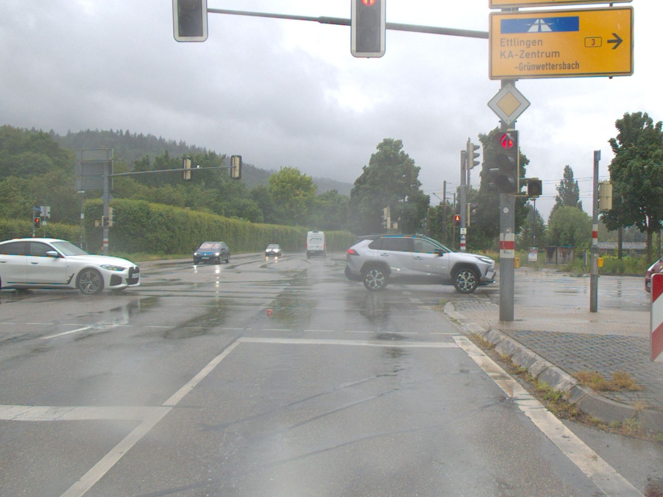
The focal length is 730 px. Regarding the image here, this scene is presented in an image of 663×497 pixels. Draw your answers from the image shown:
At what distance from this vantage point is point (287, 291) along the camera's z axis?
2211 cm

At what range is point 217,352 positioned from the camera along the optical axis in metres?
9.88

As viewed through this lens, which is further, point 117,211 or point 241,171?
point 117,211

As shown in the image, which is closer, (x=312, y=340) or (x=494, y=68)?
(x=312, y=340)

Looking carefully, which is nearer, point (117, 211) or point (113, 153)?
point (113, 153)

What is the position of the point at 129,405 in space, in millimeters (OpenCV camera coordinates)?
(-1863, 1387, 6890)

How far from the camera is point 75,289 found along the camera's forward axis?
19897 mm

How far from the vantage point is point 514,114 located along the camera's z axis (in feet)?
44.9

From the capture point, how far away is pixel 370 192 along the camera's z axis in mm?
59121

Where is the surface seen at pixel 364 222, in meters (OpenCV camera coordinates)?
(3.11, -2.33, 69.71)

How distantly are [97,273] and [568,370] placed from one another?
15.6 metres

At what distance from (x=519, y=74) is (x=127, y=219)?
150ft

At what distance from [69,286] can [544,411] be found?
1587 centimetres

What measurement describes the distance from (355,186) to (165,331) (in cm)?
5936

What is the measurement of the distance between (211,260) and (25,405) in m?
43.1

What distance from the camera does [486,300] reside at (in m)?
17.1

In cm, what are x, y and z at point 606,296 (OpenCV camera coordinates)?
(252, 42, 663)

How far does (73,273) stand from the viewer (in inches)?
780

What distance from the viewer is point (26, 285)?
785 inches

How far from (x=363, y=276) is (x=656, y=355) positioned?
52.0 feet

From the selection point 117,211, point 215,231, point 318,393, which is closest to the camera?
point 318,393

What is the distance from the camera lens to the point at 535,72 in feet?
44.1

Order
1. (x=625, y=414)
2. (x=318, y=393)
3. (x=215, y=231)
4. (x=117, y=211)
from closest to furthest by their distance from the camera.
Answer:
1. (x=625, y=414)
2. (x=318, y=393)
3. (x=117, y=211)
4. (x=215, y=231)
